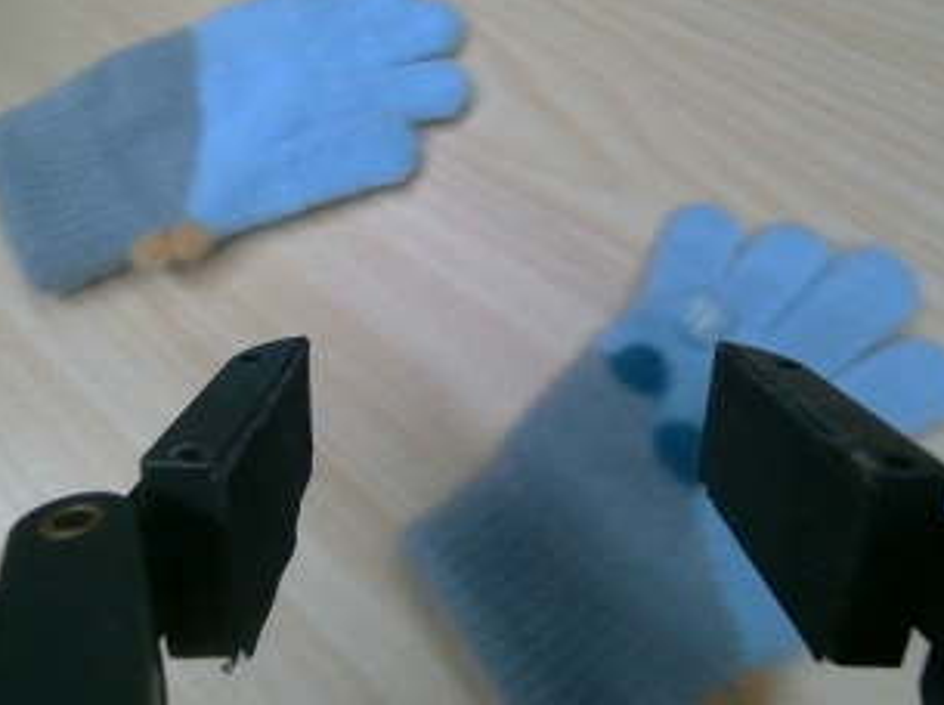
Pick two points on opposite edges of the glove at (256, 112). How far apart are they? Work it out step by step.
Real size ≈ 13.3 cm
Opposite edges: (0, 215), (460, 32)
Size in the image = sqrt((460 - 0)^2 + (215 - 32)^2) = 495 px
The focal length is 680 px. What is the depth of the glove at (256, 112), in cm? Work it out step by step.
Distance from the camera = focal length * real size / size in the image = 680 * 13.3 / 495 = 18.3 cm
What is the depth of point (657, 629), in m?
0.126
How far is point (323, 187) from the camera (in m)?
0.176
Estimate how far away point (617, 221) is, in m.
0.175
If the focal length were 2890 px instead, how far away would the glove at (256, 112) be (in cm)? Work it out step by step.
Distance from the camera = focal length * real size / size in the image = 2890 * 13.3 / 495 = 77.7 cm
